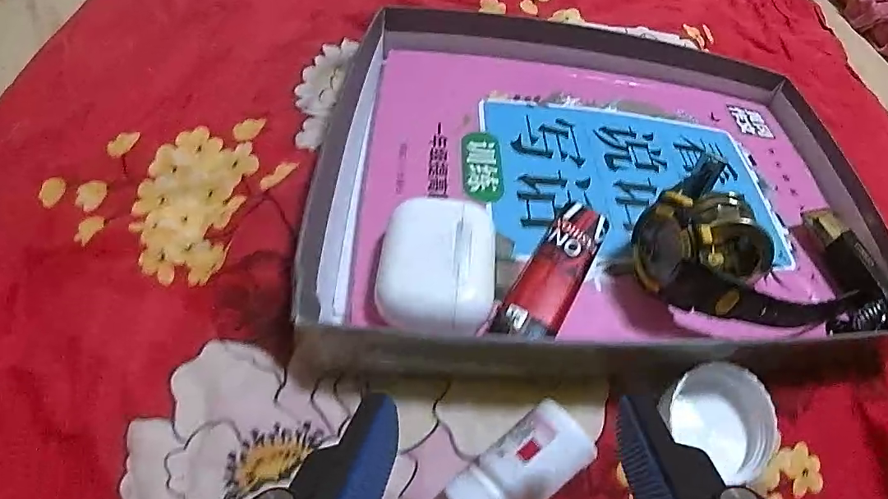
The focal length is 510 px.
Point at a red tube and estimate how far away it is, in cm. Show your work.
Location: (553, 274)
Opposite edges: (526, 262), (577, 294)
Apparent size = √((577 - 526)² + (294 - 262)²) = 60 px
Actual size ≈ 2.4 cm
Depth = focal length · actual size / apparent size = 510 · 2.4 / 60 = 20.4 cm
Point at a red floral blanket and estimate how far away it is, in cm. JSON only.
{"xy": [105, 44], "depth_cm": 24.3}
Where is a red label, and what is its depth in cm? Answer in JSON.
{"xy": [528, 449], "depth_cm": 15.1}
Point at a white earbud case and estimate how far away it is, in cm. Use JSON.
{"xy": [434, 274], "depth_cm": 18.0}
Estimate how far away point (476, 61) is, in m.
0.301
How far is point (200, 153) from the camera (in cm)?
21.3
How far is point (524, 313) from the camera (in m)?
0.189
